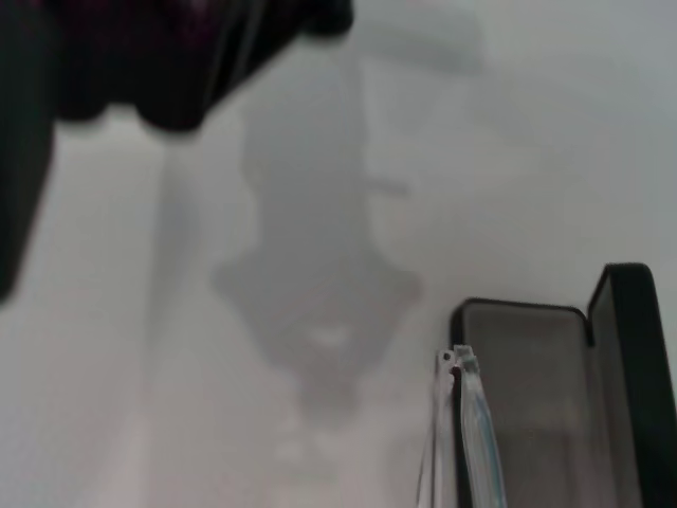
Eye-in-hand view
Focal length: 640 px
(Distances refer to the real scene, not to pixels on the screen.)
(1) How far is point <502, 194> from point <328, 297>?
Solution: 122 mm
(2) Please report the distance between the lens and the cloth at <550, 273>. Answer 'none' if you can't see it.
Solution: none
(3) Find the case. Give the pixel, then the depth in mm. Answer 'none' if you can't see it.
Solution: <524, 402>, 308 mm
(4) What's nearer the camera in this picture, point <119, 401> or point <421, 44>?
Solution: point <119, 401>
